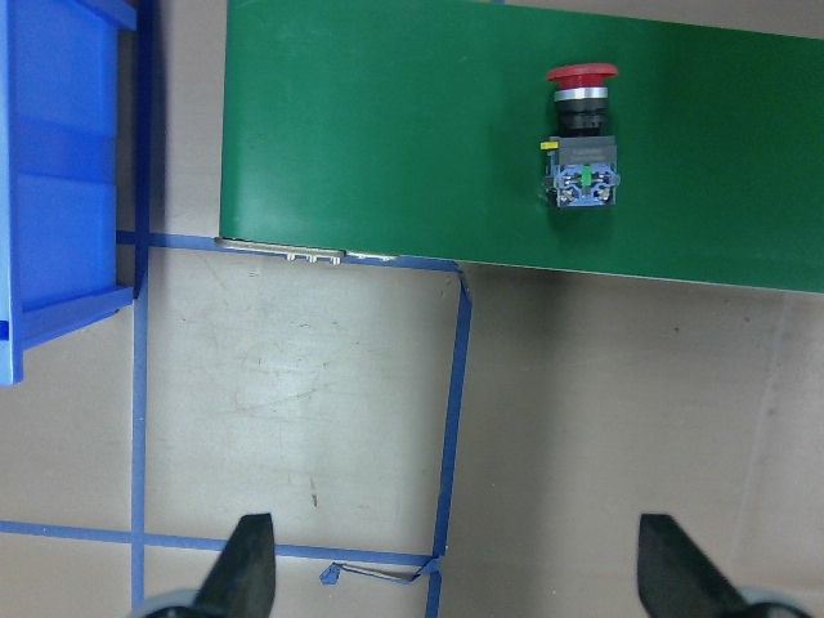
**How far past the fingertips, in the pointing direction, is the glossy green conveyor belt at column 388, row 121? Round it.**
~22 cm

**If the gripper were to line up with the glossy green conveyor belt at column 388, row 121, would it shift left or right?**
Left

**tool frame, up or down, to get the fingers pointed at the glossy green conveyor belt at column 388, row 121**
Up

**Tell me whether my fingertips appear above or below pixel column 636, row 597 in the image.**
Above

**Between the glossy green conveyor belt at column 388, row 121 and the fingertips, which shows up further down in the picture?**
The fingertips

